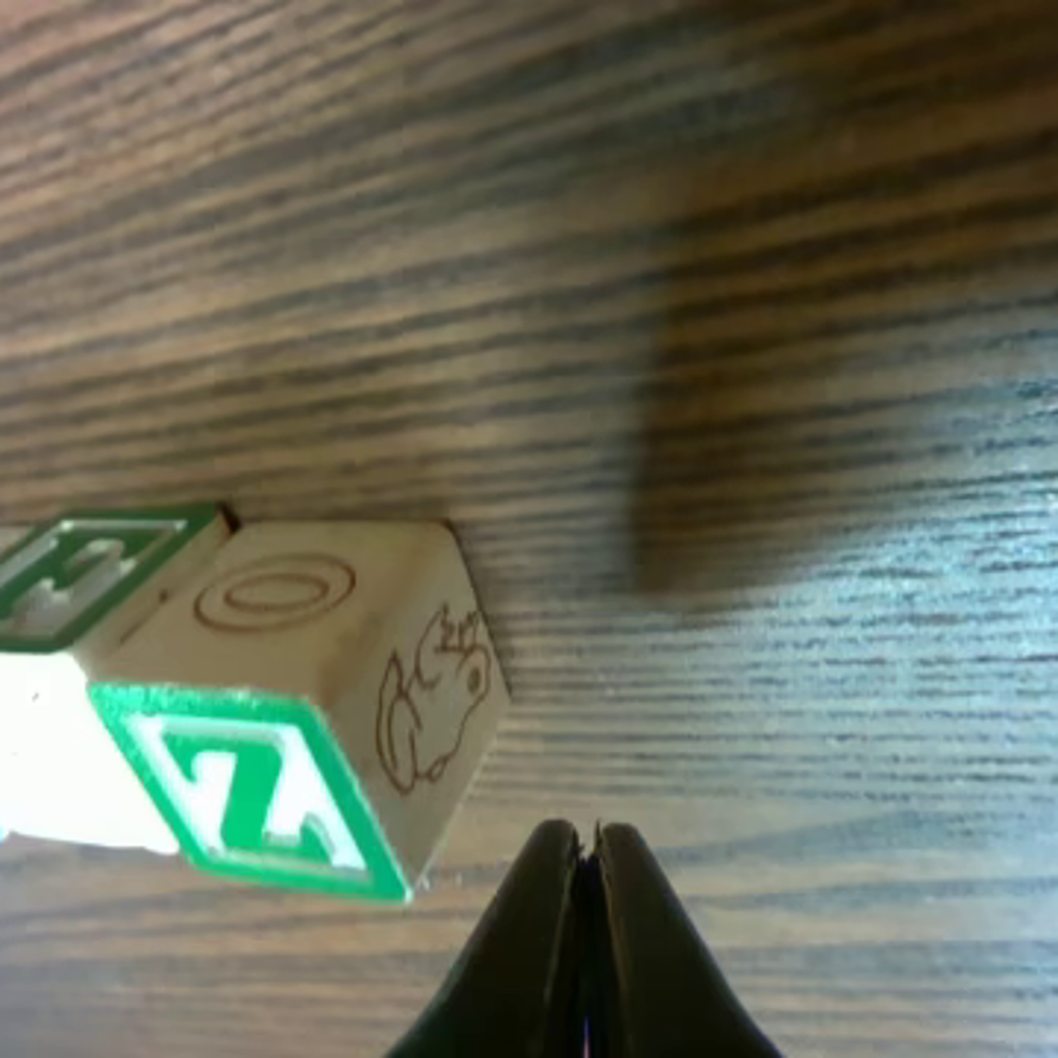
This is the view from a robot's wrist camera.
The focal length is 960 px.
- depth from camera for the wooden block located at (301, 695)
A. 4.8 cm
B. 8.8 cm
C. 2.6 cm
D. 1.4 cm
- B
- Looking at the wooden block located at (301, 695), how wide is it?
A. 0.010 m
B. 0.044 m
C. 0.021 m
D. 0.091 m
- B
